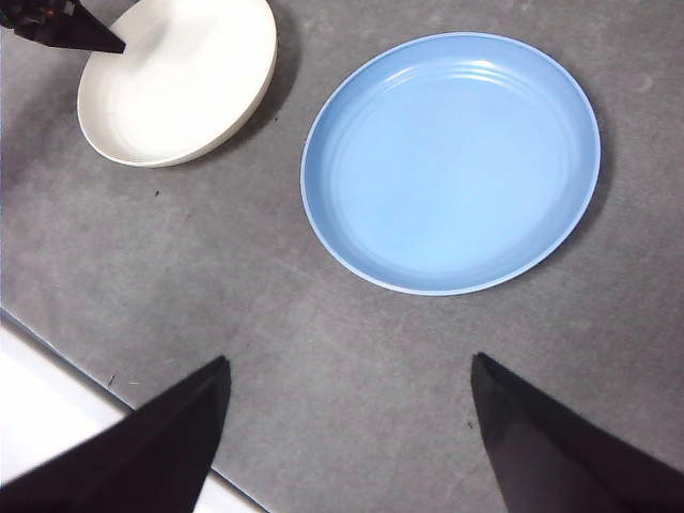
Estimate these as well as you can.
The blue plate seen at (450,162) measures 20 centimetres across.
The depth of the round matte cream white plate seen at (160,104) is 44 centimetres.
